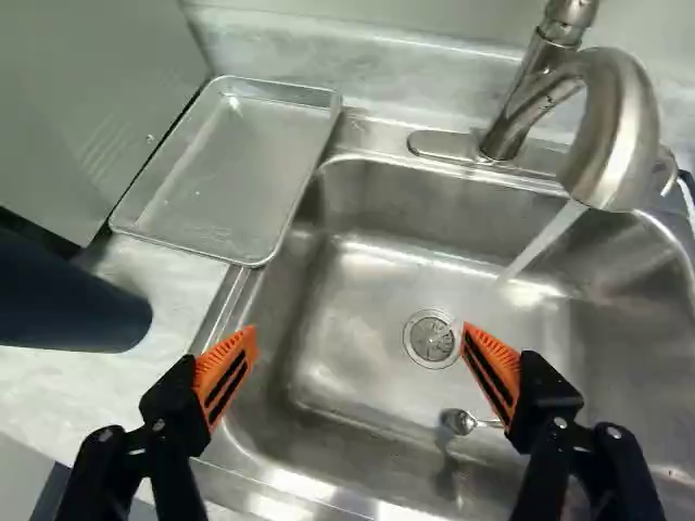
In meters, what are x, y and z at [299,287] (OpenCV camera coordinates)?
(-0.094, 0.027, 0.411)

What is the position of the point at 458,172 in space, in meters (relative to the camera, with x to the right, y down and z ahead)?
(0.145, -0.141, 0.364)

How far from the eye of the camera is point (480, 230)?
16.99 inches

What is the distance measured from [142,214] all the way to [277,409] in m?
0.334

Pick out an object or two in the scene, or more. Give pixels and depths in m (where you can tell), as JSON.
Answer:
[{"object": "water stream", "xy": [544, 239]}, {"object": "steel sink", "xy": [348, 370], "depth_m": 0.454}, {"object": "curved brushed-metal faucet", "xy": [619, 130], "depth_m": 0.141}, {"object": "shallow metal tray", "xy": [234, 164], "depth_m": 0.377}]

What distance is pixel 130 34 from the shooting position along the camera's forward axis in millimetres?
279

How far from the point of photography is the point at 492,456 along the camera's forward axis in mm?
398

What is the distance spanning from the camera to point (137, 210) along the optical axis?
339 mm

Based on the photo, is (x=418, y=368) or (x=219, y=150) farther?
(x=418, y=368)

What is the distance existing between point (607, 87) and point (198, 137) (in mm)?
481

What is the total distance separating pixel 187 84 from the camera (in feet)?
1.228

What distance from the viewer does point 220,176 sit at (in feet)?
1.211

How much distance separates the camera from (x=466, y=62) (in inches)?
13.53

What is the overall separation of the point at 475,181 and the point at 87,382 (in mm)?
541

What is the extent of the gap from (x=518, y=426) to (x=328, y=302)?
39.8 centimetres

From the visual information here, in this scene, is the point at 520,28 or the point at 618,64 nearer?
the point at 618,64

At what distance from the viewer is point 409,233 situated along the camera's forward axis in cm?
48.3

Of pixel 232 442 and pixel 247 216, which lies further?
pixel 247 216
